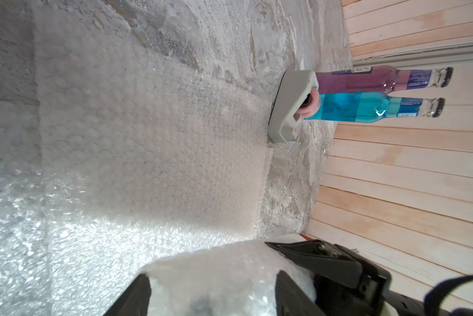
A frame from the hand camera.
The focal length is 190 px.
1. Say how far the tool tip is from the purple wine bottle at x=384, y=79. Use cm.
44.7
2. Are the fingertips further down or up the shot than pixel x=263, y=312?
up
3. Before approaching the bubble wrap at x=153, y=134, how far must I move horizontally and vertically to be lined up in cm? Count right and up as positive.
(-5.7, +3.6)
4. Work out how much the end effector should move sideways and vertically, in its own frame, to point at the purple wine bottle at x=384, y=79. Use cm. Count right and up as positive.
(+31.1, +7.5)
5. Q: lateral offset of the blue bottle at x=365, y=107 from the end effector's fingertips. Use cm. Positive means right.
+28.4
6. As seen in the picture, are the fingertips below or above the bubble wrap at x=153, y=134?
below
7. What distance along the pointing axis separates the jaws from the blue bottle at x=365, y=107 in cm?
29.8
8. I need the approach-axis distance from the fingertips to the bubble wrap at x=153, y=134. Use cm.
11.9
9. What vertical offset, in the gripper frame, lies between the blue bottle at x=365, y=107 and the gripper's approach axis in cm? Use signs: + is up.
+3.2
